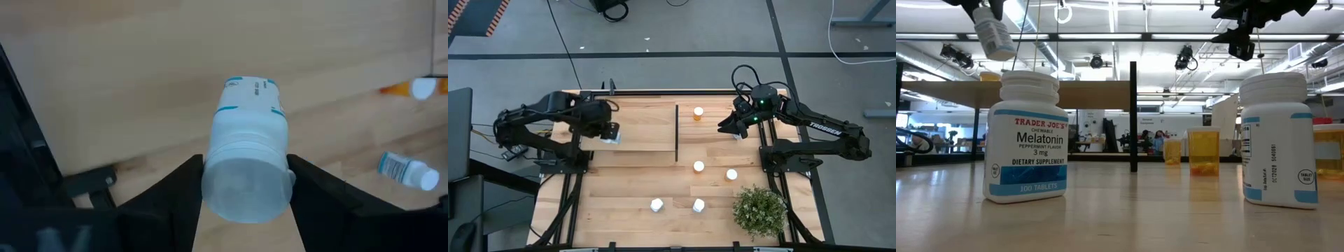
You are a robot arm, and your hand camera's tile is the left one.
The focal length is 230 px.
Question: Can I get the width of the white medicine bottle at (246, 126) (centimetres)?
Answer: 3.3 cm

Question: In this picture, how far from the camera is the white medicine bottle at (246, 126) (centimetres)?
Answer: 10.1 cm

